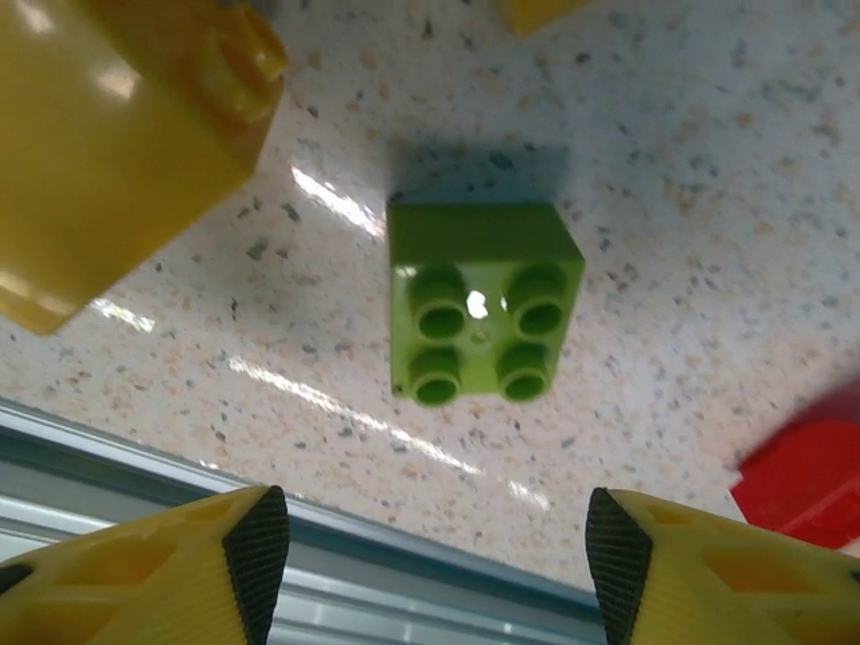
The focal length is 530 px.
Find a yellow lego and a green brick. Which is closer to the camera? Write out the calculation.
Yellow lego: pixel (139, 106), depth ≈ 5.0 cm
Green brick: pixel (485, 276), depth ≈ 8.3 cm
Compare the depths: 5.0 < 8.3
Answer: yellow lego
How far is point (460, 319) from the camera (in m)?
0.085
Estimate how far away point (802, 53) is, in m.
0.084
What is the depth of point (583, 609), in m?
0.263
